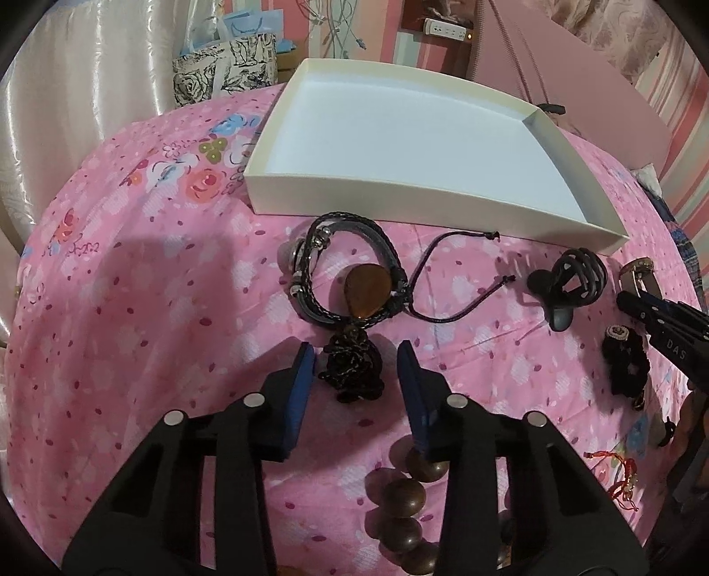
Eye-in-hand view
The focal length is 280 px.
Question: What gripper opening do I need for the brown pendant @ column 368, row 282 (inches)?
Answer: 0.9 inches.

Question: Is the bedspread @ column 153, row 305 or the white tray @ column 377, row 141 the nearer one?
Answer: The bedspread.

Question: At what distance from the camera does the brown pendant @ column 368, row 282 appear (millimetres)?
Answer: 141 millimetres.

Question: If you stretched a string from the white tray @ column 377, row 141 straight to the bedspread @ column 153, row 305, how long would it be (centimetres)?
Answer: 20.8 centimetres.

